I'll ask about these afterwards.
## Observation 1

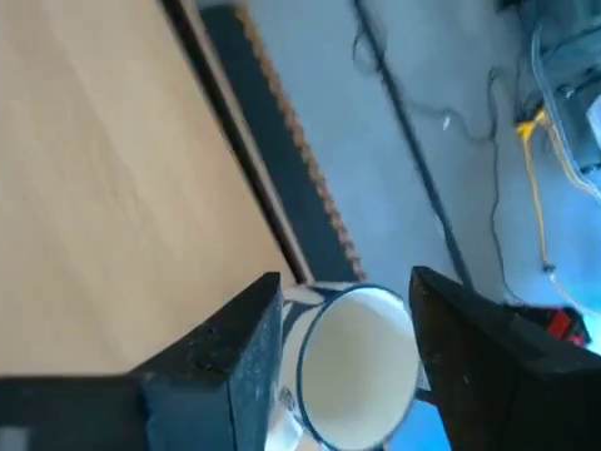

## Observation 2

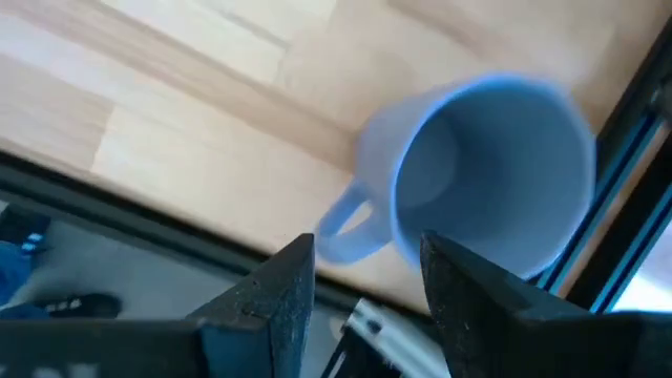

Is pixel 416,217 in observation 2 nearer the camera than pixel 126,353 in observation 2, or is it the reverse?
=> pixel 126,353 in observation 2
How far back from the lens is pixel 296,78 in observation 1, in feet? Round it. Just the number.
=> 5
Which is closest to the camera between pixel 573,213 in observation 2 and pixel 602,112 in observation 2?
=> pixel 573,213 in observation 2
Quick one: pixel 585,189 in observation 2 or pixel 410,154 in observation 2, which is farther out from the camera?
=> pixel 410,154 in observation 2
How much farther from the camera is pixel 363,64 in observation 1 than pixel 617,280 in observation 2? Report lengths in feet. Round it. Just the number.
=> 4
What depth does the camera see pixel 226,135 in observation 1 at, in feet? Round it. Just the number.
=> 1
